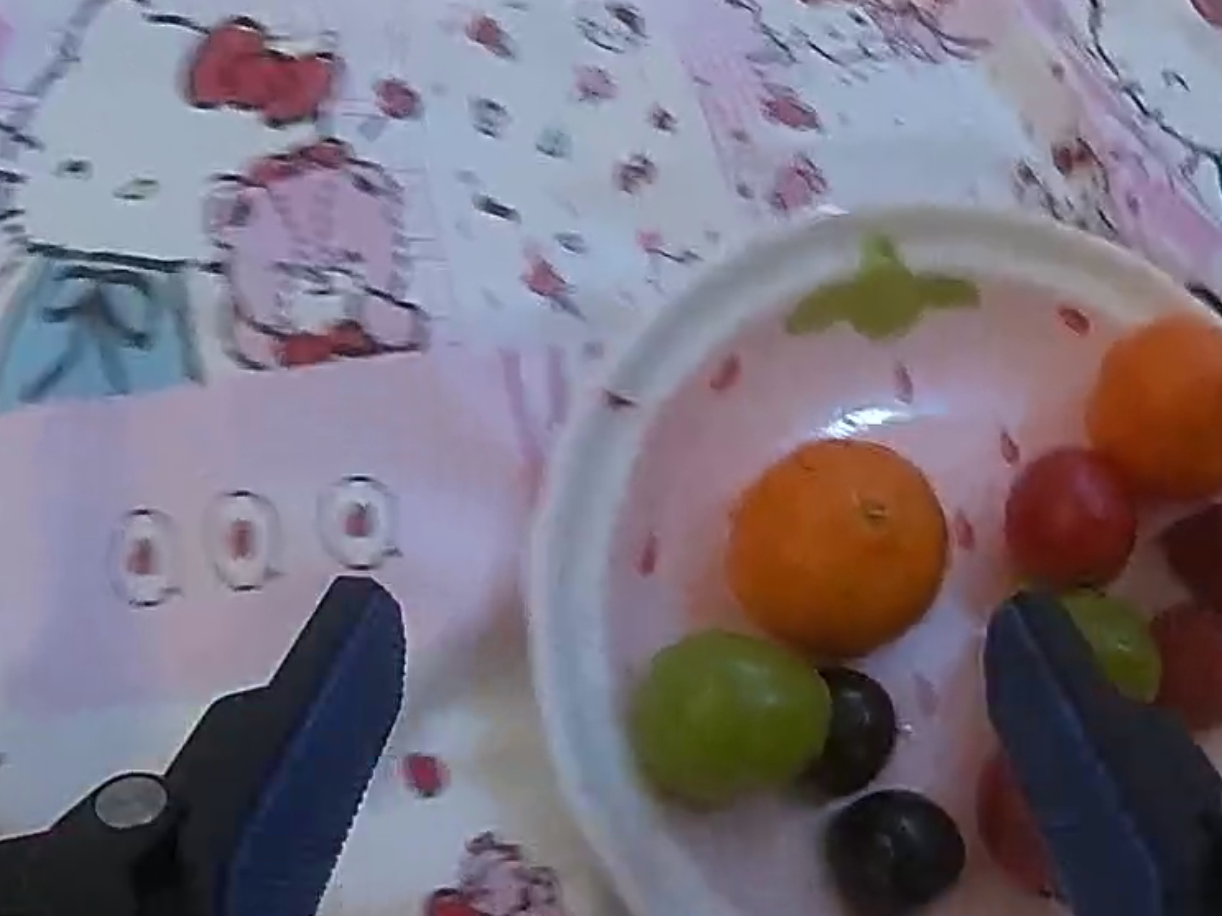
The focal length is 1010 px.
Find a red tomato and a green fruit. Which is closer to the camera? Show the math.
Red tomato: pixel (1073, 518), depth ≈ 20.2 cm
Green fruit: pixel (726, 711), depth ≈ 16.8 cm
Compare the depths: 16.8 < 20.2
Closer to the camera: green fruit
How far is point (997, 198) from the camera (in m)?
0.25
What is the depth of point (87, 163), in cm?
21.2
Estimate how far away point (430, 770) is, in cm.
16.9
